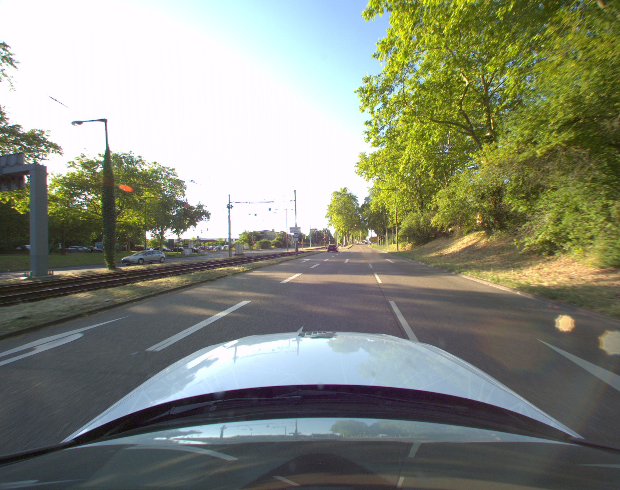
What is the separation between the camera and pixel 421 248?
3037cm

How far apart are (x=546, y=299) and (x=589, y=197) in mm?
5029

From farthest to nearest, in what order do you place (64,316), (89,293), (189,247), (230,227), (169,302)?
(189,247) > (230,227) > (89,293) > (169,302) > (64,316)

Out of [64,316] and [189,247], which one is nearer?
[64,316]

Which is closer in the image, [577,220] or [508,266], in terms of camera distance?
[577,220]

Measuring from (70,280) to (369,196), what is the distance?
7218cm

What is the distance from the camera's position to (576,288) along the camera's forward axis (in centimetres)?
621

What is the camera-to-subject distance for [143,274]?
13351 millimetres

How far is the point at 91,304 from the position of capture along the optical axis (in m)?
5.57

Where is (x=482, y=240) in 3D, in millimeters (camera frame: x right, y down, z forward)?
(12756, -221, 17619)

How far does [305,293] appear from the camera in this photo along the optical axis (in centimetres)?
711

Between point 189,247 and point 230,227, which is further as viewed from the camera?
point 189,247

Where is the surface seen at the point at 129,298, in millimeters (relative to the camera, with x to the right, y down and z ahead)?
(-5064, 1494, 6365)

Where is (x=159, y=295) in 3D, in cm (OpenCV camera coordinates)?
(-475, 156, 712)

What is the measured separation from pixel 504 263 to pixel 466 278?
3.23 m

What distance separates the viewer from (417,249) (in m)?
31.1

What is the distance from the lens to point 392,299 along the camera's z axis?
6.23 m

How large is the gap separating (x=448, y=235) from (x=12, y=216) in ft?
217

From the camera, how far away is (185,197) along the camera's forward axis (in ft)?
191

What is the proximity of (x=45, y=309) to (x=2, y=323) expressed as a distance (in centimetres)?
75

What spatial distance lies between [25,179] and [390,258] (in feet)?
84.7

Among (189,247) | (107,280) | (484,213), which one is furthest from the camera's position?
(189,247)

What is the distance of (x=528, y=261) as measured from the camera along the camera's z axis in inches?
404
